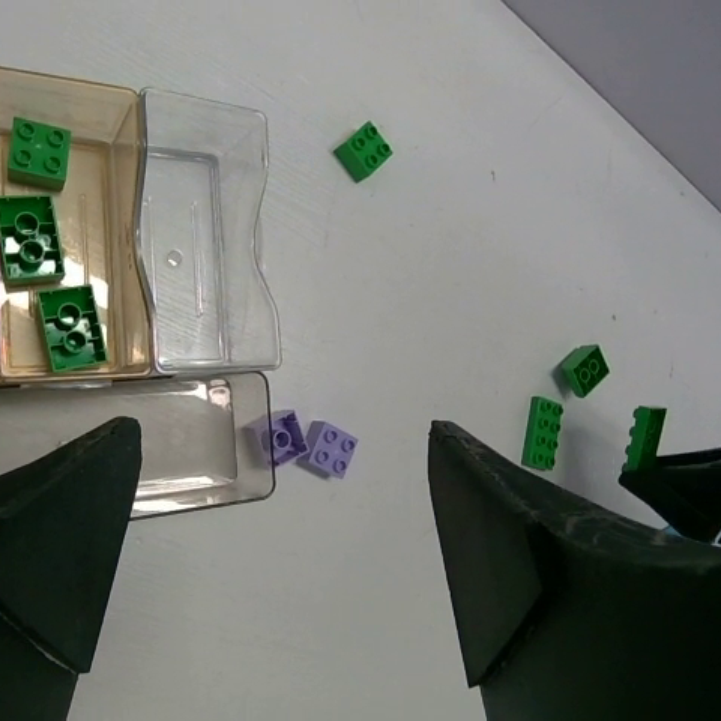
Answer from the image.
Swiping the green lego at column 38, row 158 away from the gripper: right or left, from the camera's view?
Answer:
left
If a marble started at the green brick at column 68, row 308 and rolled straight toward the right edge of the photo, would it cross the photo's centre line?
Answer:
yes
